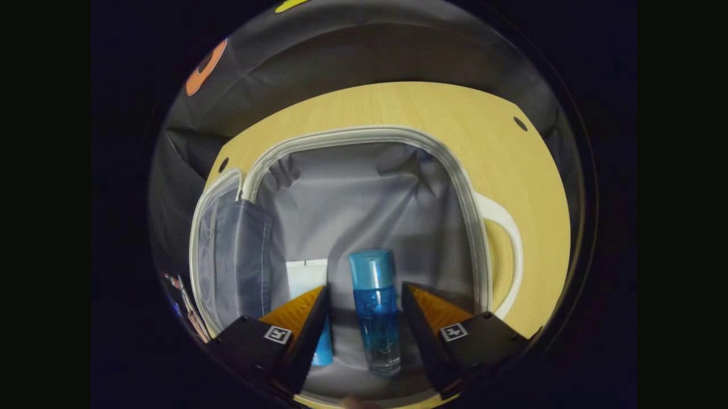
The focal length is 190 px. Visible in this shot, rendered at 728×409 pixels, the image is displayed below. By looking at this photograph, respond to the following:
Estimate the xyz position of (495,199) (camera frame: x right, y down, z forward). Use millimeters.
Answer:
(172, -12, 194)

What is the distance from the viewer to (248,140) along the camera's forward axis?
1.093 feet

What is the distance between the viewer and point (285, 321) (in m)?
0.08

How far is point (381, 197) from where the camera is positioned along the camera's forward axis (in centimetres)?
20.1

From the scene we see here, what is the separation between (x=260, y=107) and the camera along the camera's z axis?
33.0 centimetres

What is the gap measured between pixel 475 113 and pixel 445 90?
4.40 inches

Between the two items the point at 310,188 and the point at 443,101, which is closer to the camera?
the point at 310,188

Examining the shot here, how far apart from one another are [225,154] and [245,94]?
0.613 ft

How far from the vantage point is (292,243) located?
0.20 meters

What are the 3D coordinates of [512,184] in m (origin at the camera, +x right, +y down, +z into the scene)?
(0.216, -0.037, 0.197)

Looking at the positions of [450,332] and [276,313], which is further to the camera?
[276,313]

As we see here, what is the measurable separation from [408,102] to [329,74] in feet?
0.63

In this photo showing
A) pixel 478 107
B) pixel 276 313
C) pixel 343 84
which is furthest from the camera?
pixel 343 84

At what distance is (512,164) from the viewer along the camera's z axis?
210mm

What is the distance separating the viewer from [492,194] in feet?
0.65

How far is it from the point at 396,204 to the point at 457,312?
0.14 m

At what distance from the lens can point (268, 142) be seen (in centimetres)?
31.3
